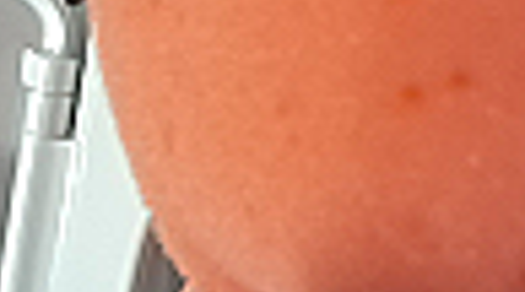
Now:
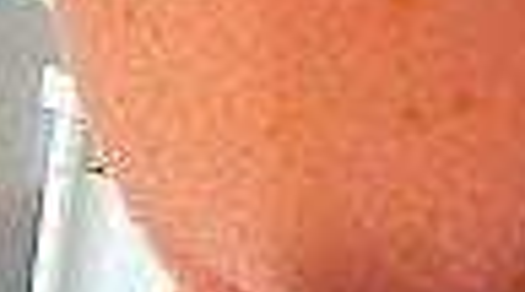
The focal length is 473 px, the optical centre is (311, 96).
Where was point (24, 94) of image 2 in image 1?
[6, 70]
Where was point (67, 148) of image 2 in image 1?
[38, 118]
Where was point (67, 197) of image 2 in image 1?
[36, 161]
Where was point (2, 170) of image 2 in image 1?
out of view
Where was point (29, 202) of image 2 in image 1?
[5, 165]
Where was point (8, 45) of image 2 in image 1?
out of view
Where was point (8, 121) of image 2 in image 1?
out of view
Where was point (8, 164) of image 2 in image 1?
out of view
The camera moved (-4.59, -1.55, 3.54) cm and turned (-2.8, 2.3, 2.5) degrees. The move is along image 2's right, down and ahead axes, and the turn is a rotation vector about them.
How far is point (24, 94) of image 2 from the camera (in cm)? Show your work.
Match in image 1: (6, 70)
Lens distortion: small
Corrected for the turn = (6, 70) rotated by (2.8, -2.3, -2.5) degrees = (-24, 60)
Shift in x = -24 - 24 = -48 px
Pixels from centre = -24 - 311 = -335 px
Depth = (focal length · move right - pixels from centre · move ahead) / shift = (473 · (-4.59) - (-335) · 3.54) / (-48) = (-2171.07 - (-1185.9)) / (-48) = -985.17 / (-48) = 20.5 cm
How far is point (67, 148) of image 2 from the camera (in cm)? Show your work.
Match in image 1: (38, 118)
Lens distortion: small
Corrected for the turn = (38, 118) rotated by (2.8, -2.3, -2.5) degrees = (13, 108)
Shift in x = 13 - 67 = -54 px
Pixels from centre = 13 - 311 = -298 px
Depth = (focal length · move right - pixels from centre · move ahead) / shift = (473 · (-4.59) - (-298) · 3.54) / (-54) = (-2171.07 - (-1054.92)) / (-54) = -1116.15 / (-54) = 20.7 cm
